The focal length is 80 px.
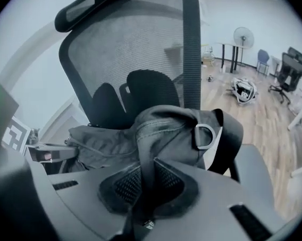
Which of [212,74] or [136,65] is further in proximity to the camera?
[212,74]

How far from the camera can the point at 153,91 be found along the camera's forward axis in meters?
0.20

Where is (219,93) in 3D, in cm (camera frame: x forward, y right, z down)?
(105.9, 114.5, -45.6)

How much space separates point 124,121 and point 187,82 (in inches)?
9.14

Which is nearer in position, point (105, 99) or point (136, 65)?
point (136, 65)

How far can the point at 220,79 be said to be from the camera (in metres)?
1.30

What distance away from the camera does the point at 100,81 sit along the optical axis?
211 millimetres

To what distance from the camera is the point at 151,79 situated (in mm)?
188

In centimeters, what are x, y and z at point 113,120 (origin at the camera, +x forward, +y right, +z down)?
(28.5, -13.8, -0.1)

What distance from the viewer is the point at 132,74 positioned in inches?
7.35

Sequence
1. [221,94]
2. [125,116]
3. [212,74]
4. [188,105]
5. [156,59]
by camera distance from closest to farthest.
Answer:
[156,59], [188,105], [125,116], [221,94], [212,74]

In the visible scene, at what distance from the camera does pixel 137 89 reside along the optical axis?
8.23 inches

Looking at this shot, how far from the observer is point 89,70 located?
194 millimetres

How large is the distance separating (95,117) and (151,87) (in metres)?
0.27

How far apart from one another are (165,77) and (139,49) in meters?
0.09

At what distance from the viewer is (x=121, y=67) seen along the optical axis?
18.1 cm

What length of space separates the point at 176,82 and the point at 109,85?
190 millimetres
